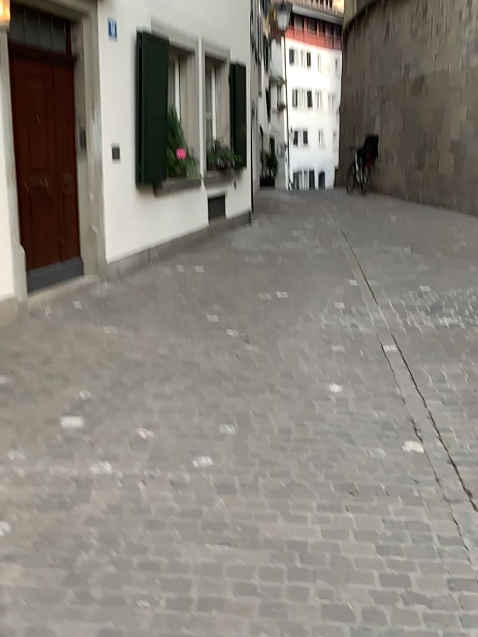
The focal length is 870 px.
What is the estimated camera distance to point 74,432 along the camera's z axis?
4236mm

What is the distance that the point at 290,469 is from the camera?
386 cm

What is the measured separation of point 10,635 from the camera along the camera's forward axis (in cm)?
256

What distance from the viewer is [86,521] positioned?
130 inches

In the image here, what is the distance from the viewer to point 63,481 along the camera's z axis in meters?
3.66

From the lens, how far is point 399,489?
3.66 meters
